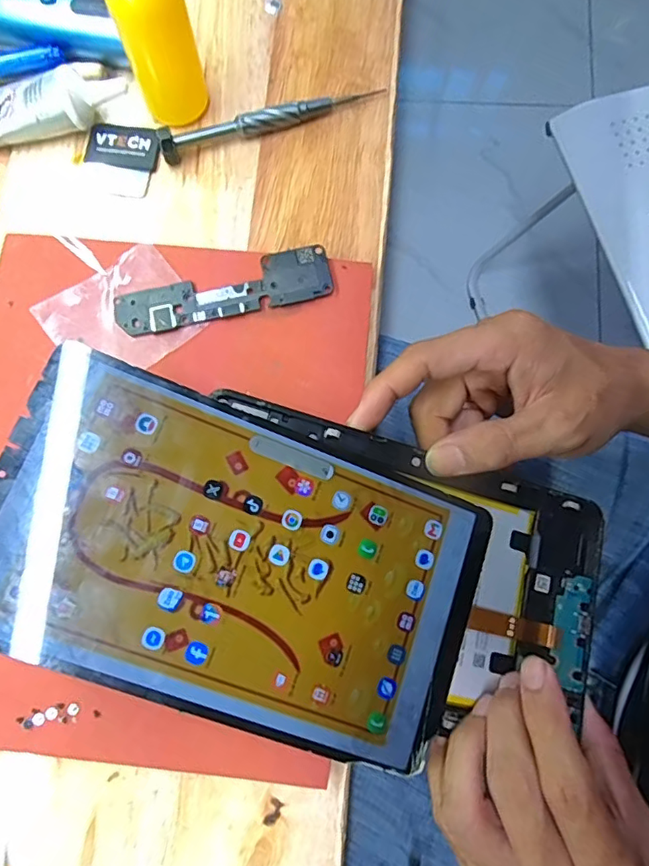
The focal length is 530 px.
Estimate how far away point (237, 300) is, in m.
0.269
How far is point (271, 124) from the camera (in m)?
0.286
